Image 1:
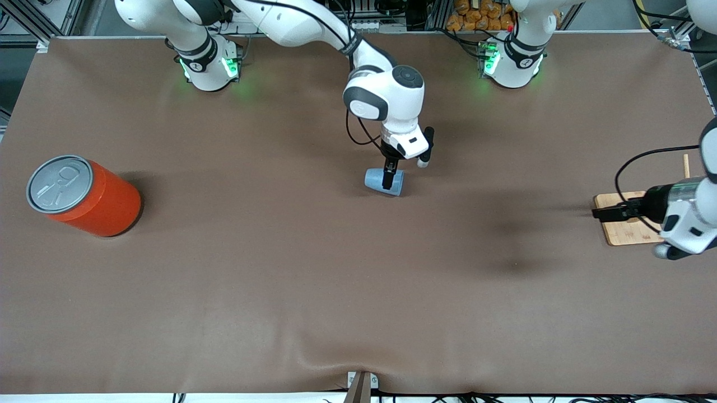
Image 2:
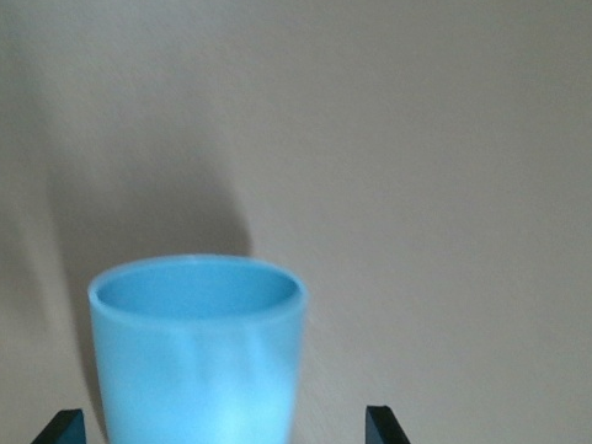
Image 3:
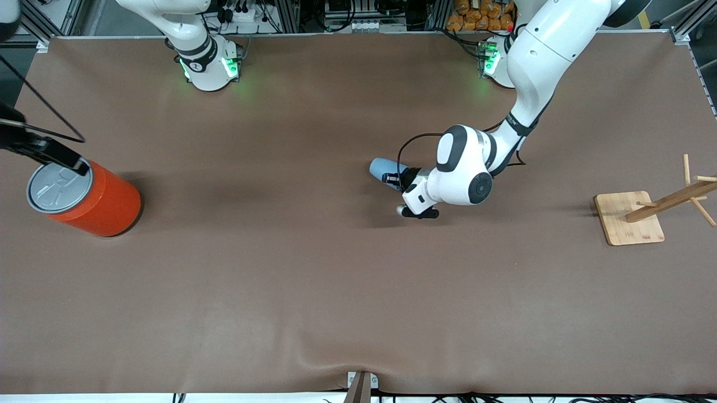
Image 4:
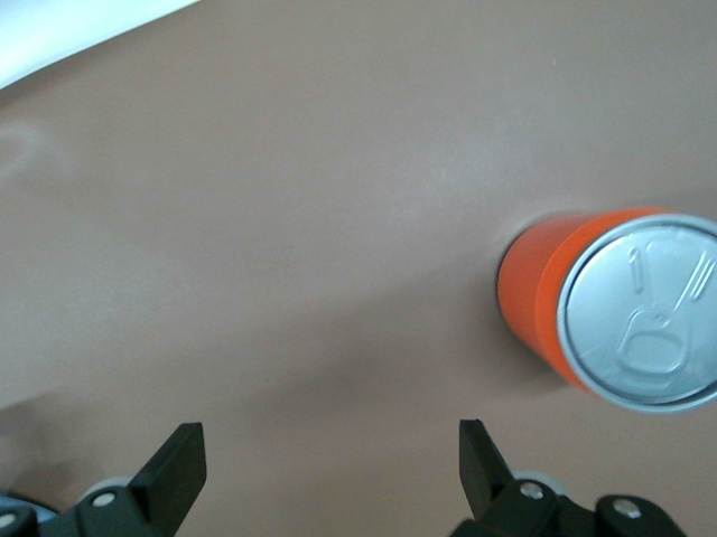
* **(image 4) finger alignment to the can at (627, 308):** right by 24.1cm, then up by 0.3cm
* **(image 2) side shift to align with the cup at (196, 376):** left by 0.9cm
